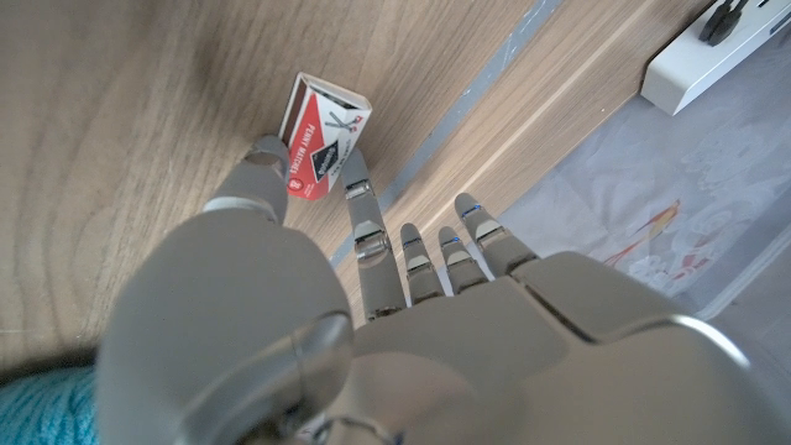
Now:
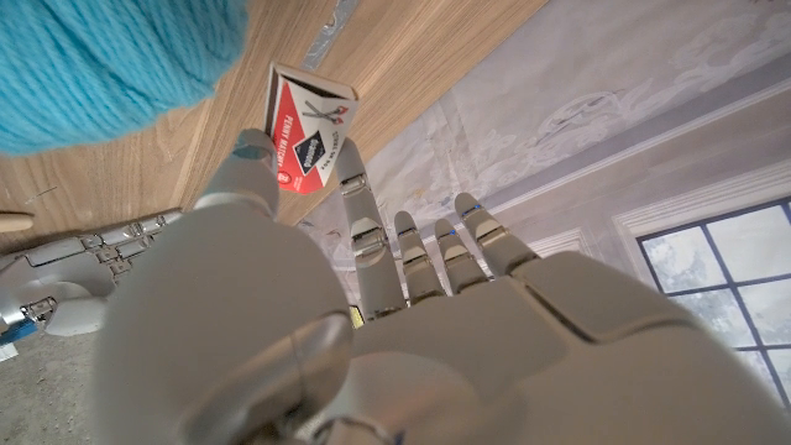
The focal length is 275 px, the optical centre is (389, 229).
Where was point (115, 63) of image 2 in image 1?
out of view
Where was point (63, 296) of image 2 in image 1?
out of view
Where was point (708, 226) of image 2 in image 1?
out of view
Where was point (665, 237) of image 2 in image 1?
out of view
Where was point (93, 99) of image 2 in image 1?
out of view
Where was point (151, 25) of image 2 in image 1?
out of view
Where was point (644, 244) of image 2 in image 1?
out of view
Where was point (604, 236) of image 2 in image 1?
out of view
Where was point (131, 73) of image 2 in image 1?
out of view
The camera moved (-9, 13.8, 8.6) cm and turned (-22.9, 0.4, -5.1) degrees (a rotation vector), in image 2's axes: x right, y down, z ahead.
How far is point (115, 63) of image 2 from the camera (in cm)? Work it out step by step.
In image 1: out of view, so can't triangulate
Estimated depth ≈ 10.1 cm
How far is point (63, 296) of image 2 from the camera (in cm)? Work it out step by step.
In image 1: out of view, so can't triangulate
Estimated depth ≈ 33.1 cm
